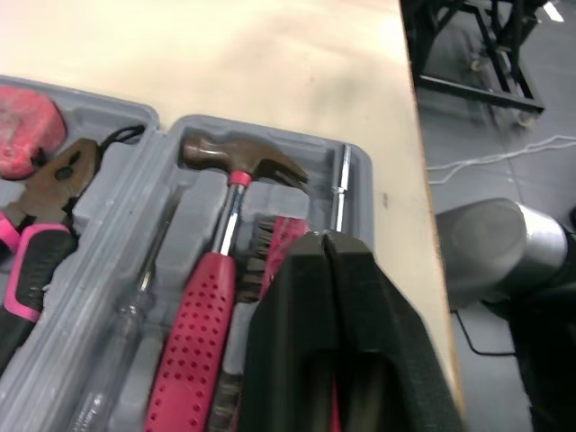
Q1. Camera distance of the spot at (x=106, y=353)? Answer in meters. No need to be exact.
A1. 0.14 metres

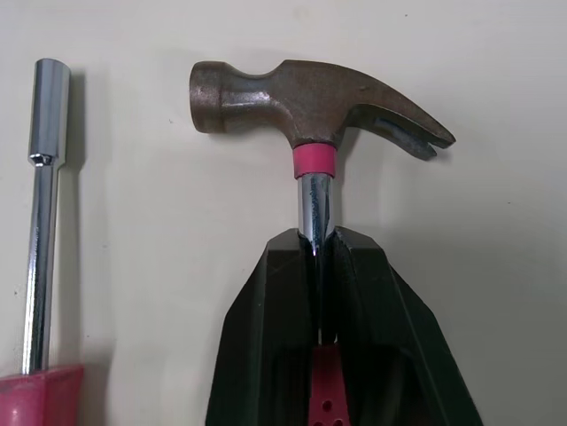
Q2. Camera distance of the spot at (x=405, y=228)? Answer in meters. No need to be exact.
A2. 0.10 metres

